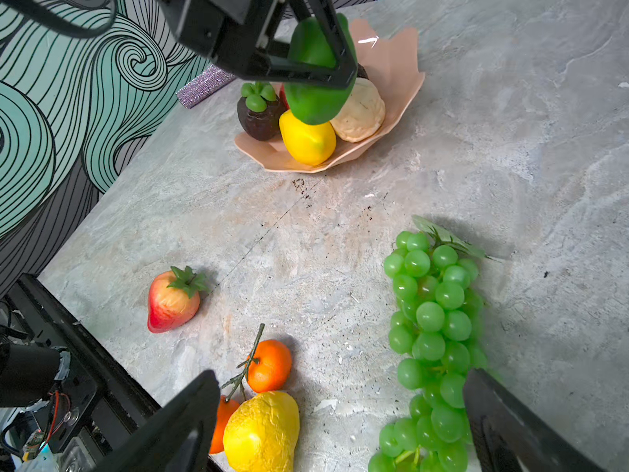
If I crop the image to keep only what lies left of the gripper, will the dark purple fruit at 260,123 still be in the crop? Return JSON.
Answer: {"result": "yes"}
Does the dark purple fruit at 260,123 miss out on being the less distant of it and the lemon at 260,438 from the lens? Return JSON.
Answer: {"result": "yes"}
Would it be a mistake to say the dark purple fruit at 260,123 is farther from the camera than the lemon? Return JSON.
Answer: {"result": "no"}
